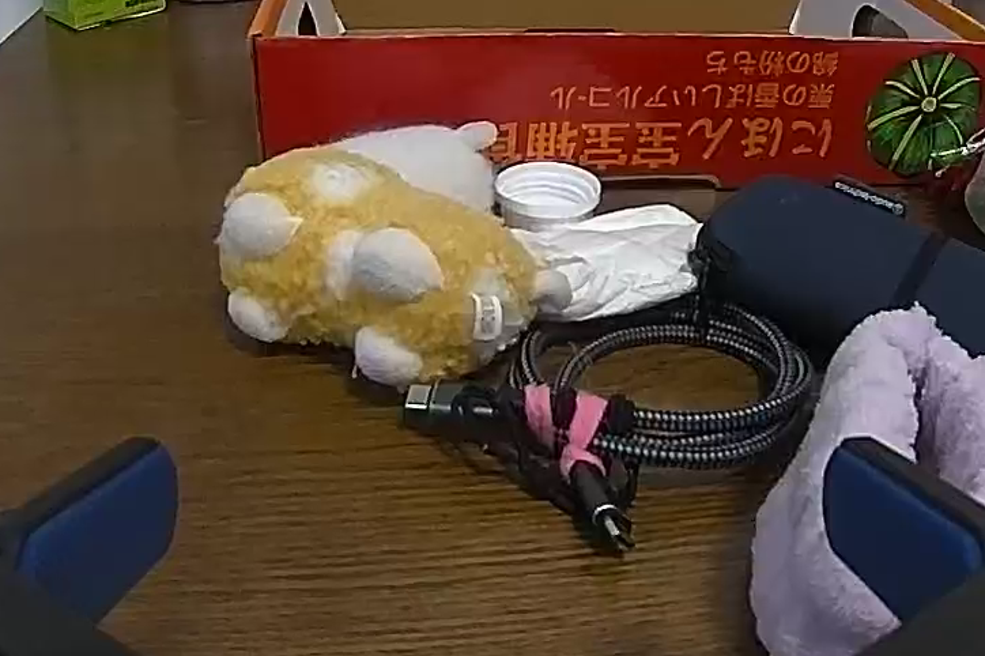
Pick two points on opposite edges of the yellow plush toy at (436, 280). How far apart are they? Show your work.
True span ≈ 10.3 cm
Opposite edges: (219, 234), (559, 306)
Span in the image = √((559 − 219)² + (306 − 234)²) = 348 px
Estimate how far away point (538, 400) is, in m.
0.264
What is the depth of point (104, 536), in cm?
11.0
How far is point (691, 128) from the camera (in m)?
0.414
